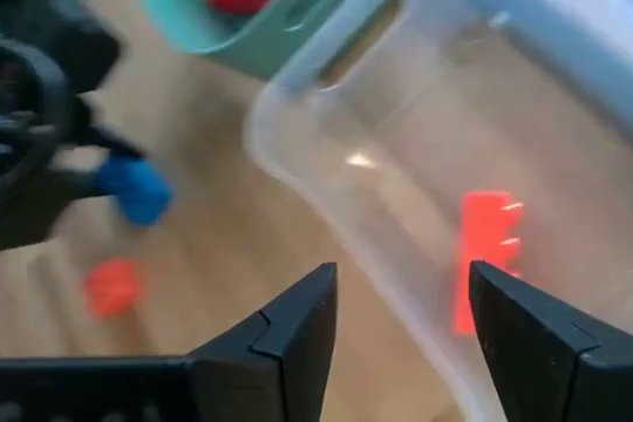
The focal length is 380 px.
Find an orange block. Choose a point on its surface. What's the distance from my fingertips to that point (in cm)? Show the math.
Where the fingertips would meet: at (408, 277), depth ≈ 10.9 cm
Orange block: at (113, 287), depth ≈ 28.0 cm
Ahead = object depth - fingertip depth = 28.0 - 10.9 = 17.1 cm
Right of the fingertips ≈ -20.3 cm
Down from the fingertips ≈ 3.7 cm
Straight-line distance = √(ahead² + right² + down²) = √(17.1² + (-20.3)² + 3.7²) = 26.8 cm
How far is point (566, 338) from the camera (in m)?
0.063
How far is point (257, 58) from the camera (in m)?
0.204
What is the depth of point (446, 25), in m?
0.230
